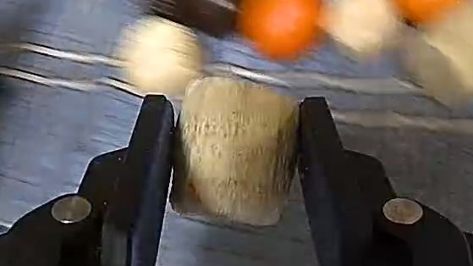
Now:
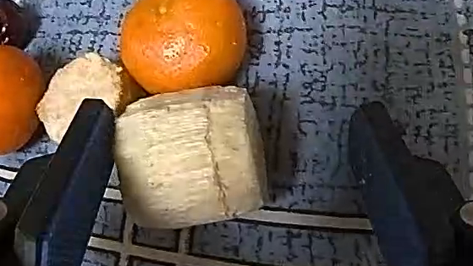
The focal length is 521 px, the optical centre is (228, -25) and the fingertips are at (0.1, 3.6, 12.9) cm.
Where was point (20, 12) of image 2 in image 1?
out of view
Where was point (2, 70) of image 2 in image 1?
out of view
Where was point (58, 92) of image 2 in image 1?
[339, 14]
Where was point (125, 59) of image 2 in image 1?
out of view
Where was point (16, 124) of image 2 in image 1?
[312, 32]
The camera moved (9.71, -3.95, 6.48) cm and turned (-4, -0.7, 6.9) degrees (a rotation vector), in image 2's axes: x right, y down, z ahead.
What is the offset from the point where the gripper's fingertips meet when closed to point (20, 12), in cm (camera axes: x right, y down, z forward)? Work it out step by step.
Same point in image 1: out of view, so can't triangulate
Depth ~ 17.6 cm
Right of the camera ~ -7.4 cm
Down from the camera ~ 1.3 cm
Offset = (right, down, depth) - fingertips = (-7.4, 1.3, 17.6) - (0.1, 3.6, 12.9) = (-7.5, -2.3, 4.7) cm
Between the fingers? no
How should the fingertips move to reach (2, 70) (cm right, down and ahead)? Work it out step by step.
Same point in image 1: out of view, so can't triangulate
Depth ~ 13.9 cm
Right of the camera ~ -6.5 cm
Down from the camera ~ 2.7 cm
Offset = (right, down, depth) - fingertips = (-6.5, 2.7, 13.9) - (0.1, 3.6, 12.9) = (-6.6, -0.9, 1.0) cm
Between the fingers? no
